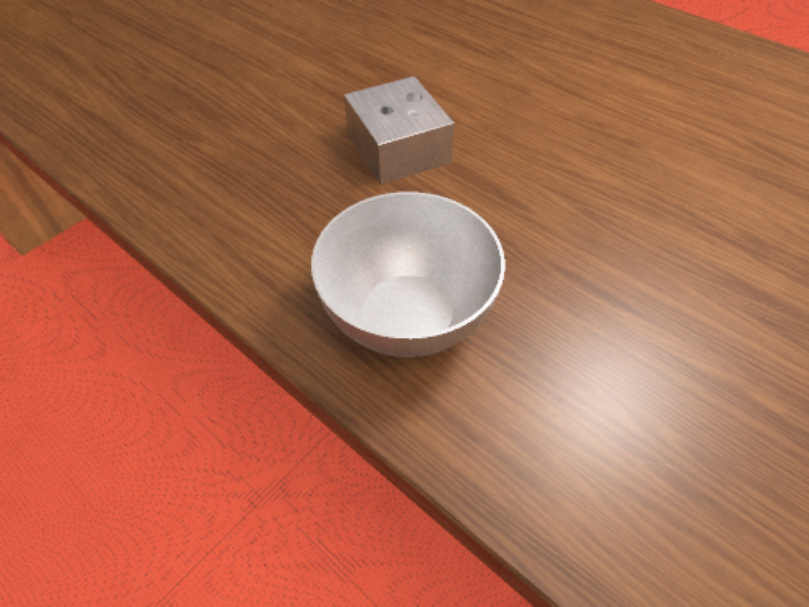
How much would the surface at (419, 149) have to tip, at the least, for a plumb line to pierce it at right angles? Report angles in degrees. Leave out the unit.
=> 90
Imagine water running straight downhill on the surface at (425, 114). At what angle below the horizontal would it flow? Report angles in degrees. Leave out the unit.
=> 1
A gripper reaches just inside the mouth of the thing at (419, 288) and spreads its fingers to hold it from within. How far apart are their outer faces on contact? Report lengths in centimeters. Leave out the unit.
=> 11
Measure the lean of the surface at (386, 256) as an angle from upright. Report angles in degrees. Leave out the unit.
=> 38
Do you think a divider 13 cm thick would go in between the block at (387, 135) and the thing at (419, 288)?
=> no
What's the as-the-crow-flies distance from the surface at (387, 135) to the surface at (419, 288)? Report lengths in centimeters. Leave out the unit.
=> 13
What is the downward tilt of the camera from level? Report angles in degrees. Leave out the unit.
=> 53
